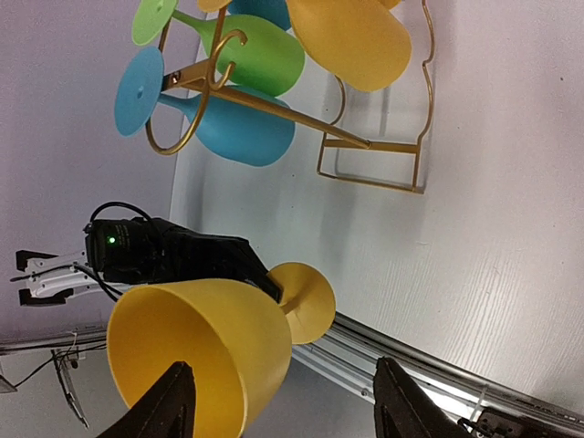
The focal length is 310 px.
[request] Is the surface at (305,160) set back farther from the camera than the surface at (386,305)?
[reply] Yes.
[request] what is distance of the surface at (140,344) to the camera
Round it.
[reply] 6 in.
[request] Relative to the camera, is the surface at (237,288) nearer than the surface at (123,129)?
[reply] Yes.
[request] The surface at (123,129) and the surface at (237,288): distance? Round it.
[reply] 7 in.
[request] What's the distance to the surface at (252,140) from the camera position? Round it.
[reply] 12 in.
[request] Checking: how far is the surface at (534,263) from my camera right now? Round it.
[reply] 12 in.
